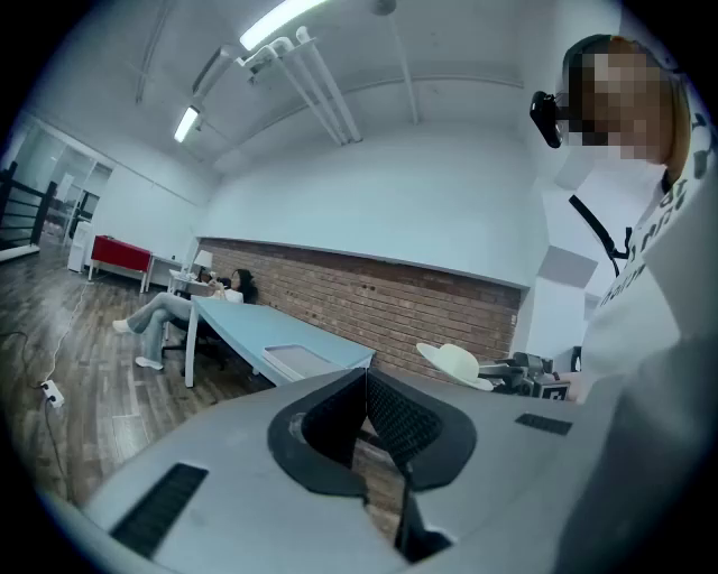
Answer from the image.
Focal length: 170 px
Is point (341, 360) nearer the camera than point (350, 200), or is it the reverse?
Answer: point (341, 360)
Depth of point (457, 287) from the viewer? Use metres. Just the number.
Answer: 1.1
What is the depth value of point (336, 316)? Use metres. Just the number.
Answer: 1.4
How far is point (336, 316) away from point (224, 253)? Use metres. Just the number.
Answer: 2.4
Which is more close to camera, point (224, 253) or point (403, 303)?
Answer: point (403, 303)
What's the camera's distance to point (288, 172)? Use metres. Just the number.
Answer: 1.9
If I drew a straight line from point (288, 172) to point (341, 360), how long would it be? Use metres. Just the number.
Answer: 2.4
